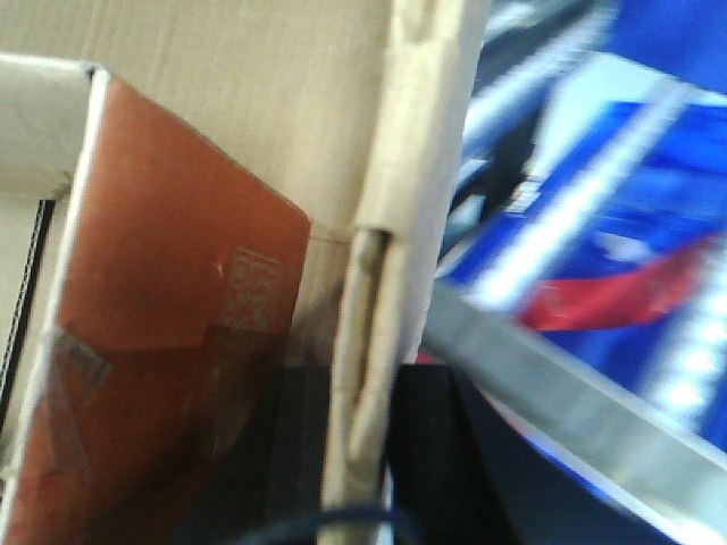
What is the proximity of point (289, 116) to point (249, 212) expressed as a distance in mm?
131

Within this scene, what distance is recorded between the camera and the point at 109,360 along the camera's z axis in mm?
94

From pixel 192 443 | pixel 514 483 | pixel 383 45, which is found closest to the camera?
pixel 514 483

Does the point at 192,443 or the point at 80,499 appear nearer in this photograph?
the point at 80,499

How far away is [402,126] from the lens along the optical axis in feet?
0.253

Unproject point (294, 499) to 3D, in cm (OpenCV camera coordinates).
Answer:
(-0.9, 3.3, 7.5)

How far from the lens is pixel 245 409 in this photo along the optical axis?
0.501ft

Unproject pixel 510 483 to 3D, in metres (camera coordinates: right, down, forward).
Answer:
(0.018, 0.028, 0.069)

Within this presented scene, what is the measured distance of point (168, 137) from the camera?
99 millimetres

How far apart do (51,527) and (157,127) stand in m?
0.066

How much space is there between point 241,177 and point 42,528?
76 mm

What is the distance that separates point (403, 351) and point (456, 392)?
0.039 feet

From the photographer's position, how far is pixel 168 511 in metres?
0.127

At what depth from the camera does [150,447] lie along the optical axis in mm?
114

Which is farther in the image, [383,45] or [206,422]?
[383,45]

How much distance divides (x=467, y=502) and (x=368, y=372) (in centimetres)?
2.1

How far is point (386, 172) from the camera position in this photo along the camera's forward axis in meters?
0.076

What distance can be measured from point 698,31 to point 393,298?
2.422 ft

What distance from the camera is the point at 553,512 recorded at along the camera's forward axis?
0.062 meters

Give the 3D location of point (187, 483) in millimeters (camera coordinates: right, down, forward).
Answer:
(-42, 55, 135)

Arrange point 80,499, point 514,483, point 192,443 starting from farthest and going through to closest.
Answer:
point 192,443 → point 80,499 → point 514,483

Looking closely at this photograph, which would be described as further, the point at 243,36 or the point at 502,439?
the point at 243,36

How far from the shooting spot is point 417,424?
0.286 feet
